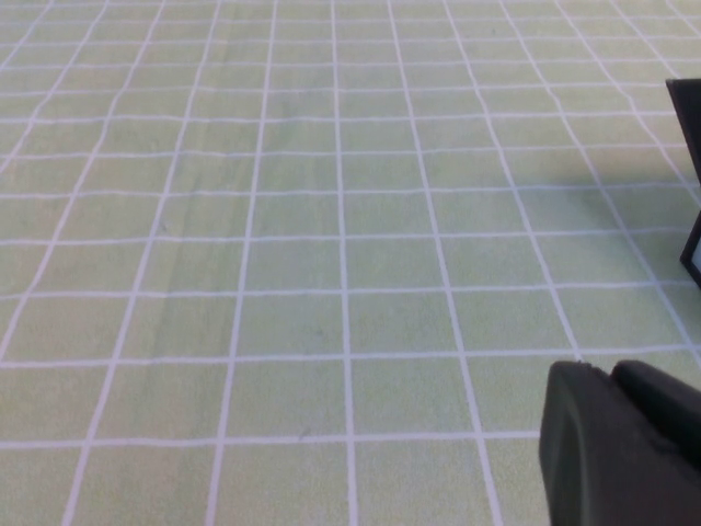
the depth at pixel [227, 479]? Maybe 0.240 m.
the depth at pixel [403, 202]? Maybe 0.365 m.
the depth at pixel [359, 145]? Maybe 0.409 m.
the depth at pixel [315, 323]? Maybe 0.297 m.
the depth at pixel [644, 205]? Maybe 0.364 m.
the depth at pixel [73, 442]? Maybe 0.251 m.
